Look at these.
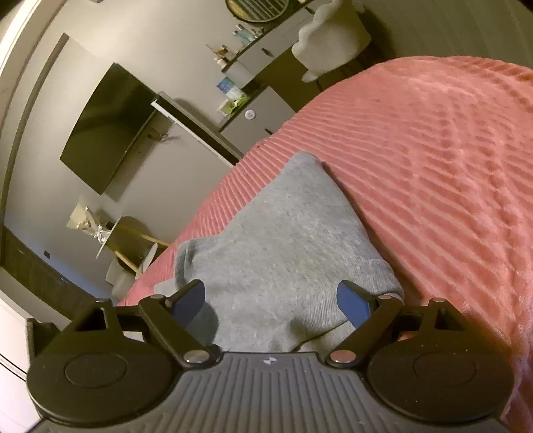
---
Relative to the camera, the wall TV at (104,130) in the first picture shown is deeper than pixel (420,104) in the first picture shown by 1343 mm.
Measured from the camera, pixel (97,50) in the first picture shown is 1178 mm away.
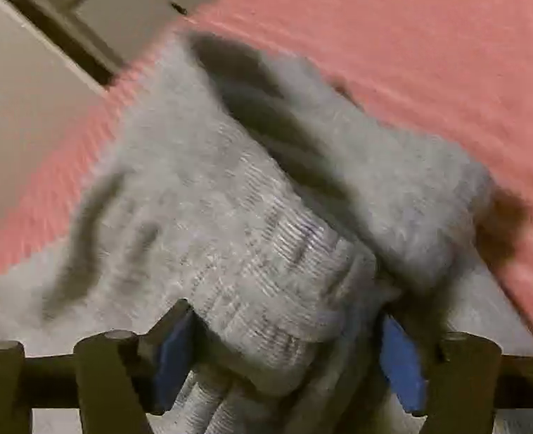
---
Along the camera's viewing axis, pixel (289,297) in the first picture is 214 mm out.
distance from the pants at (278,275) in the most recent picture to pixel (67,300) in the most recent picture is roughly 96 mm
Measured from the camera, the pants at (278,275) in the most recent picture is 132 mm away.
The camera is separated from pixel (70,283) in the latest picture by 186 mm.
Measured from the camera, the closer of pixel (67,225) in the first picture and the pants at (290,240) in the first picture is the pants at (290,240) in the first picture.
